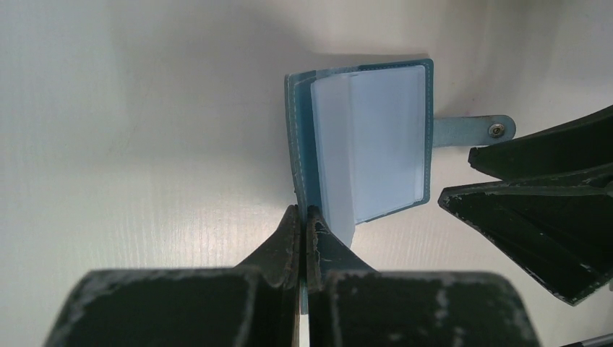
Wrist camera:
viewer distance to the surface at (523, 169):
8 inches
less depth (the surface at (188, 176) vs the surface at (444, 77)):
the surface at (188, 176)
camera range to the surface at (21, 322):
7 inches
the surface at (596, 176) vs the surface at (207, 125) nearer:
the surface at (596, 176)
